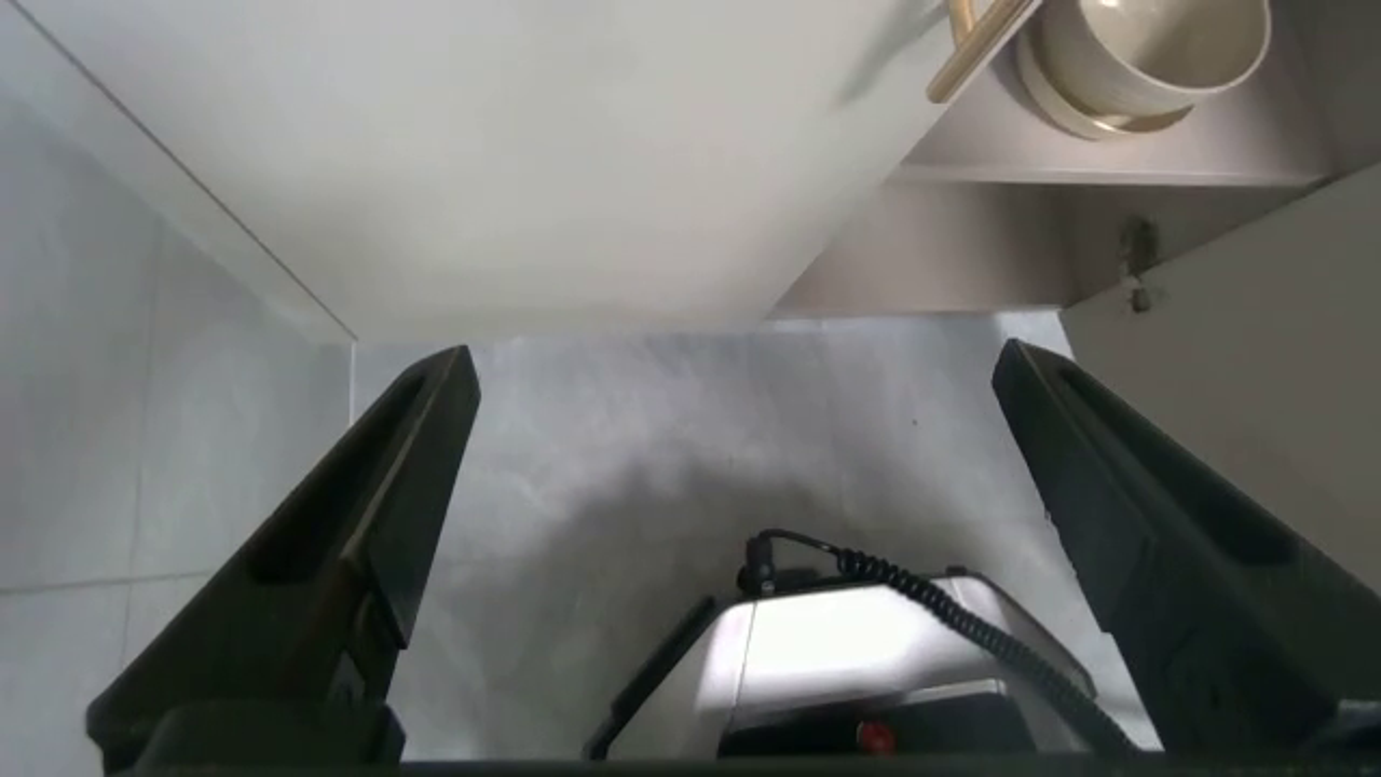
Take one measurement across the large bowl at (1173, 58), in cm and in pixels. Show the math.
Actual size ≈ 13.5 cm
Endpoints: (1047, 58), (1263, 58)
Size in the image = 1263 - 1047 = 216 px
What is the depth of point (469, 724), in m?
0.739
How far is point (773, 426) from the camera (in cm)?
85.2
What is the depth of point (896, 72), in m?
0.331
